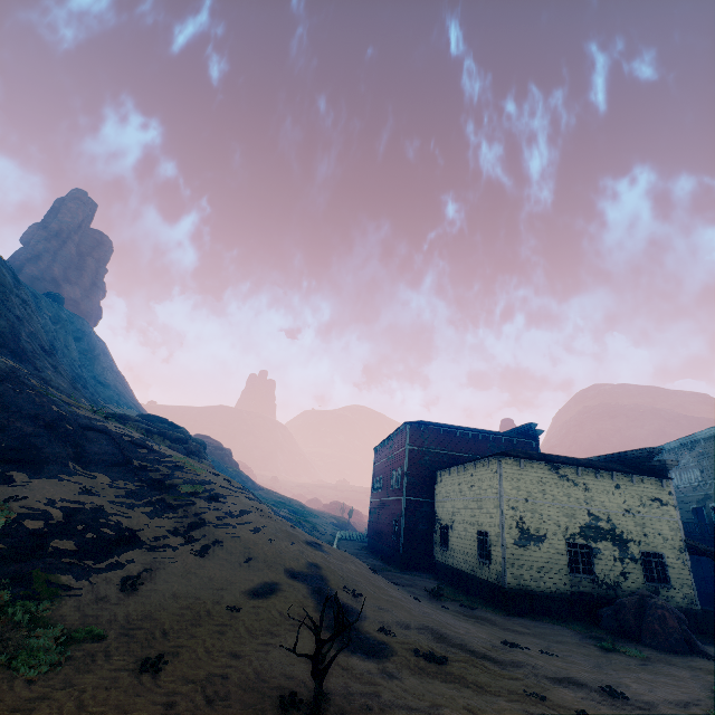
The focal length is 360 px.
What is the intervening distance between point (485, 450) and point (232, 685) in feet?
90.8

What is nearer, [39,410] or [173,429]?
[39,410]

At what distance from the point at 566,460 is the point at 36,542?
23141 mm

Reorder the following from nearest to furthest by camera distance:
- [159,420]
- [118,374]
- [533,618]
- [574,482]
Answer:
[533,618]
[574,482]
[159,420]
[118,374]

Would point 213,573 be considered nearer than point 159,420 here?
Yes

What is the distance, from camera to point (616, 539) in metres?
18.3

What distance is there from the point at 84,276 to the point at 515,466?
91.5m

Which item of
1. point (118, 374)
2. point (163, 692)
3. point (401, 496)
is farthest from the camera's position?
point (118, 374)

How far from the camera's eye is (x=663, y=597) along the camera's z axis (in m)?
17.5

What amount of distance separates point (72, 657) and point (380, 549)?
1213 inches

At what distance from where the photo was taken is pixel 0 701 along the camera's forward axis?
566 centimetres

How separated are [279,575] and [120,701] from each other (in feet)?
24.1

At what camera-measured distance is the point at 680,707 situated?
339 inches

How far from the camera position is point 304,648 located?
8891 mm

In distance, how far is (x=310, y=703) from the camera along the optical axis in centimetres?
670

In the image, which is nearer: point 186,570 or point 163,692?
point 163,692

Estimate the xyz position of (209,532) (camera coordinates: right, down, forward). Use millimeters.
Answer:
(-6166, 7282, 14891)

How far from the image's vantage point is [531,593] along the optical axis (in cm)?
1669

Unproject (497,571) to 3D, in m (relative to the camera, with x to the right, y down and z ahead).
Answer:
(6.87, 10.48, 17.52)

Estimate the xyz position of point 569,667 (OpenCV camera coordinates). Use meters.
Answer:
(6.10, 8.93, 10.30)

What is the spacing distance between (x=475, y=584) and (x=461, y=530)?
305cm

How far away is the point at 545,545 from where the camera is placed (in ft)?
58.0

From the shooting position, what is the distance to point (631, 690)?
362 inches
